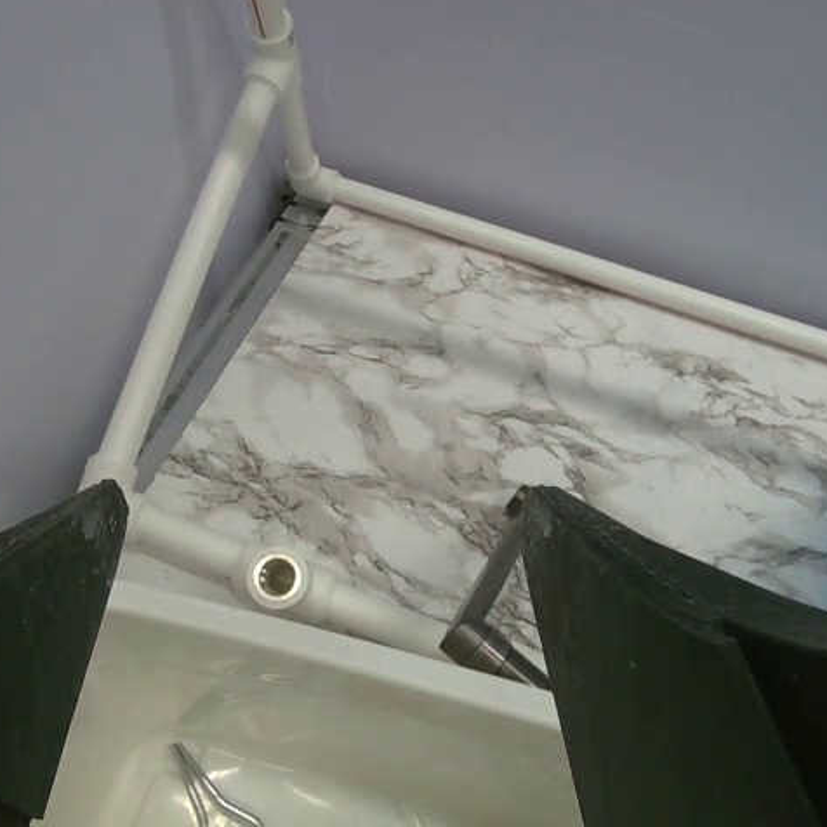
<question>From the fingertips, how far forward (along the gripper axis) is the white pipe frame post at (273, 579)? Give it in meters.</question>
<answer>0.111 m along the approach axis.</answer>
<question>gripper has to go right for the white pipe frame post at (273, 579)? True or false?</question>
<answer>false</answer>
